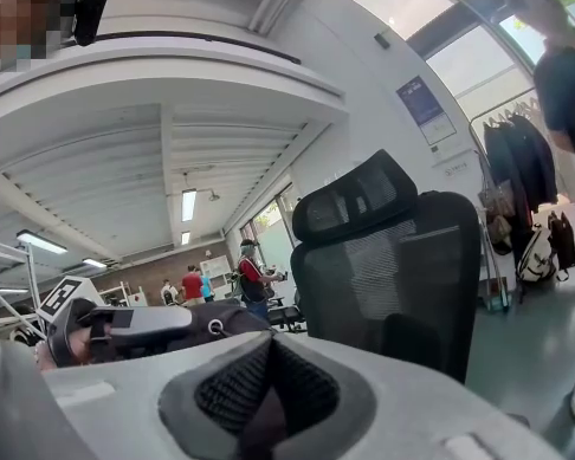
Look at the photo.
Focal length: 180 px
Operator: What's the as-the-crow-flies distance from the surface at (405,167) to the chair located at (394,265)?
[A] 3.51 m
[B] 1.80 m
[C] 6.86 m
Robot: [B]
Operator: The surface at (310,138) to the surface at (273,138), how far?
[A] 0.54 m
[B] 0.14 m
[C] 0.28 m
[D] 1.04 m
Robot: [A]
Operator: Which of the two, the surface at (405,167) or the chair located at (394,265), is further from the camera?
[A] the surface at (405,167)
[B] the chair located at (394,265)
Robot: [A]
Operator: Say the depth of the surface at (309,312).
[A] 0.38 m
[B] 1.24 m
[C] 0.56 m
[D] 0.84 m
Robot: [C]
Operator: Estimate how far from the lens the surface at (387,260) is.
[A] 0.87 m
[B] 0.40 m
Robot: [B]
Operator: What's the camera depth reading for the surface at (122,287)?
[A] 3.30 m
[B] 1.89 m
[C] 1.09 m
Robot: [A]
